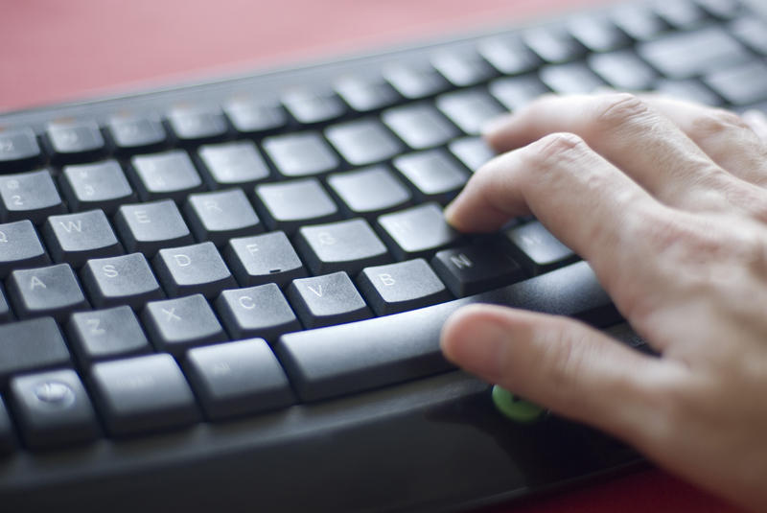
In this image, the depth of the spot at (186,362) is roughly 30 centimeters.
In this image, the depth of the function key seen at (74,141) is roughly 35 centimeters.
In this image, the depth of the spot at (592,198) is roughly 32 centimeters.
